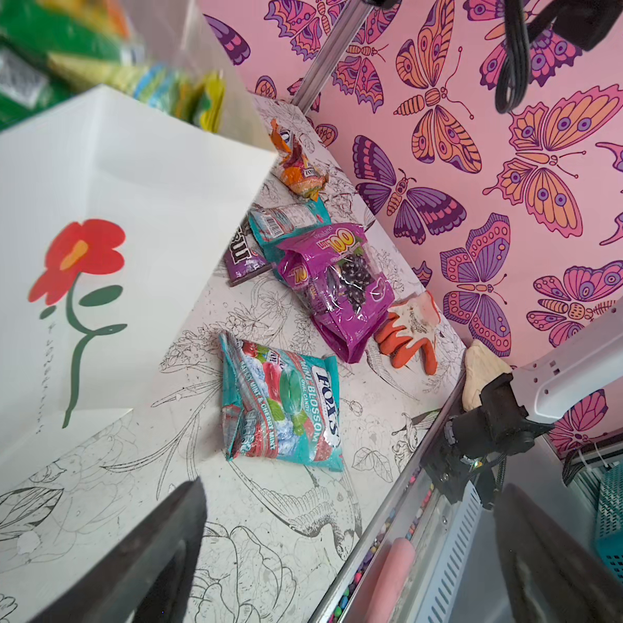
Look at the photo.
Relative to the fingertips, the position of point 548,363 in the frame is higher.
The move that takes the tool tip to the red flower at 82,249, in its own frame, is 9.8 centimetres left, 4.7 centimetres up and 6.1 centimetres forward.
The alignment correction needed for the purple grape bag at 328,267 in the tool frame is 3.1 centimetres left and 8.1 centimetres down.
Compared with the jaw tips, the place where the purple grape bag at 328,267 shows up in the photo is higher.
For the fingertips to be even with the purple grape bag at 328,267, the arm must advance 37.7 centimetres.
